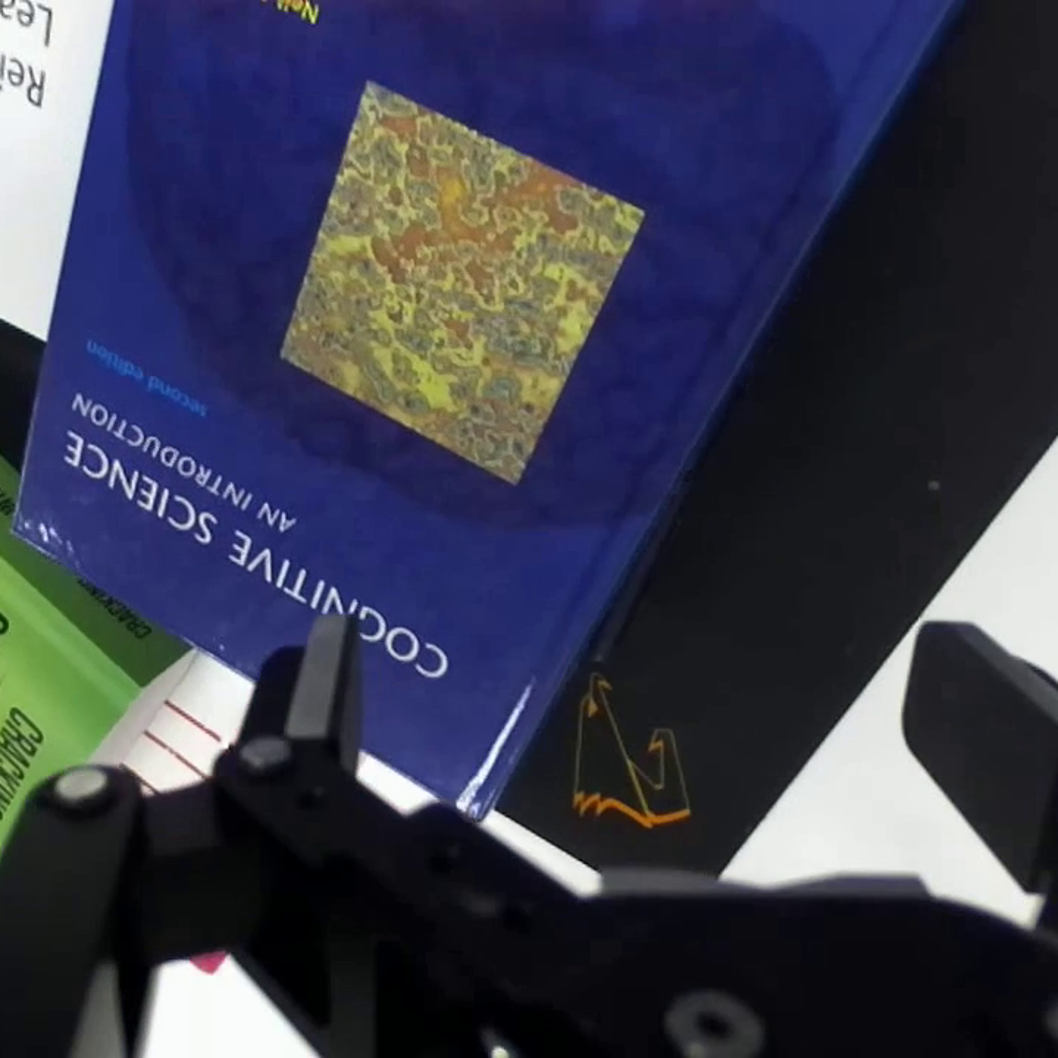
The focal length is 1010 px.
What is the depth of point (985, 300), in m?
0.28
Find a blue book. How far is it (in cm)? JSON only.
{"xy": [434, 337], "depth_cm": 25.6}
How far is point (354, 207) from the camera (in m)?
0.25
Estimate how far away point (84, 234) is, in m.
0.29
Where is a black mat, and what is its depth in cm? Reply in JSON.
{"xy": [832, 484], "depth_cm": 31.7}
